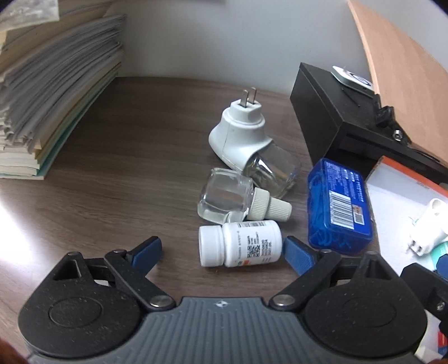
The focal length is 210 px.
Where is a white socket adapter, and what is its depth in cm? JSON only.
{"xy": [238, 135], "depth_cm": 18.3}
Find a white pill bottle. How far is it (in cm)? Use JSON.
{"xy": [246, 243], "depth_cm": 13.7}
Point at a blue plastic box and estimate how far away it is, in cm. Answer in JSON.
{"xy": [339, 224], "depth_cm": 15.4}
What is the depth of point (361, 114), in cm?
19.7
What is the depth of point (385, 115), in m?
0.168
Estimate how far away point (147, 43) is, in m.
0.305
